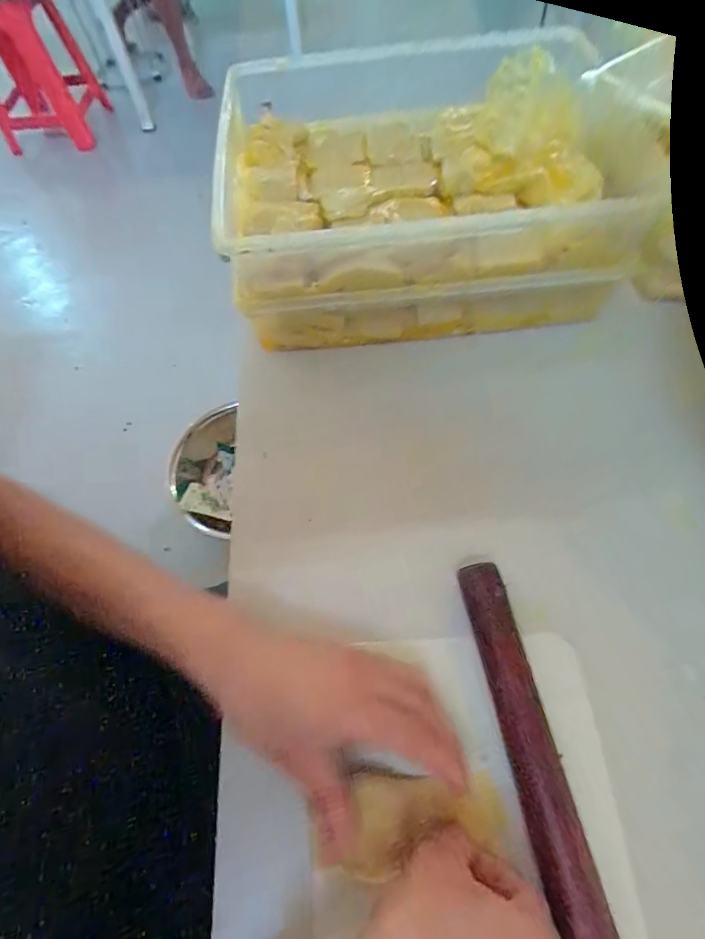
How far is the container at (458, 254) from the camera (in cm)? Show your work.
Edge pixels: (212, 215), (667, 164)
Real size ≈ 46.6 cm
Size in pixels = √((667 - 212)² + (215 - 164)²) = 458 px
Focal length ≈ 460 px
Distance from the camera = focal length · real size / size in pixels = 460 · 46.6 / 458 = 46.8 cm
